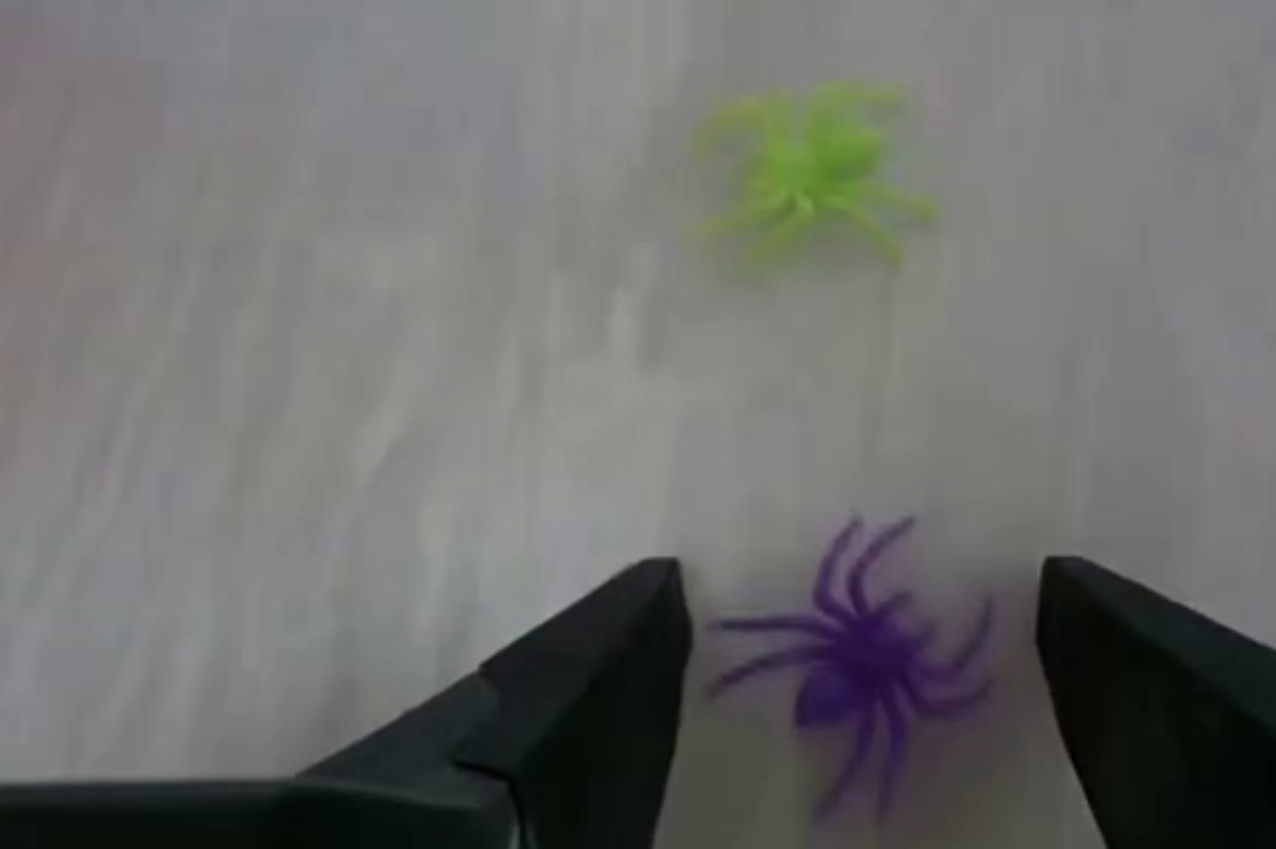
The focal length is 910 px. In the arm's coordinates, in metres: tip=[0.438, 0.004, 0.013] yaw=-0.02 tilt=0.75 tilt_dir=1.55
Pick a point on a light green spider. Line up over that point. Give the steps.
Light green spider: at (810, 170)
Spot straight below the gripper: (859, 599)
Offset right in the image ≈ -0.005 m
Offset up in the image ≈ 0.058 m
Image right, in the arm's axes = (cos(yaw), sin(yaw)) = (cos(-0.02), sin(-0.02)) = (1.000, -0.020)
Image up, in the arm's axes = (-sin(yaw), cos(yaw)) = (0.020, 1.000)
Move = offset right × image right + offset up × image up = -0.005 × (1.000, -0.020) + 0.058 × (0.020, 1.000) = (-0.004, 0.058) m
New position = tip + move = (0.438, 0.004) + (-0.004, 0.058) = (0.434, 0.062) m
Distance to move = √((-0.004)² + 0.058²) = 0.058 m
Lined up before moving (within 0.02 m)? 0.058 ≥ 0.02, so no
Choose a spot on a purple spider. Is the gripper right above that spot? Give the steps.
Purple spider: at (855, 662)
Spot straight below the gripper: (859, 599)
Offset right in the image ≈ -0.001 m
Offset up in the image ≈ -0.008 m
Image right, in the arm's axes = (cos(yaw), sin(yaw)) = (cos(-0.02), sin(-0.02)) = (1.000, -0.020)
Image up, in the arm's axes = (-sin(yaw), cos(yaw)) = (0.020, 1.000)
Move = offset right × image right + offset up × image up = -0.001 × (1.000, -0.020) + (-0.008) × (0.020, 1.000) = (-0.001, -0.008) m
New position = tip + move = (0.438, 0.004) + (-0.001, -0.008) = (0.437, -0.004) m
Distance to move = √((-0.001)² + (-0.008)²) = 0.008 m
Lined up (within 0.02 m)? 0.008 < 0.02, so yes
